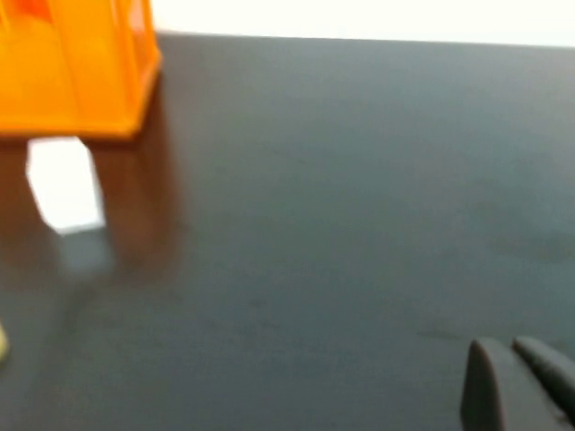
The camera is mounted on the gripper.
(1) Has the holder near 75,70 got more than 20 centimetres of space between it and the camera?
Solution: Yep
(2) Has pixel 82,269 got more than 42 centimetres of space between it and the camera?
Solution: Nope
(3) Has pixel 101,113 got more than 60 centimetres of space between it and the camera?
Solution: Nope
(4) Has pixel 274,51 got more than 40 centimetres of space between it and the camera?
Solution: Yep
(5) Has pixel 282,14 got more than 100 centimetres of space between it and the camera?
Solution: Nope
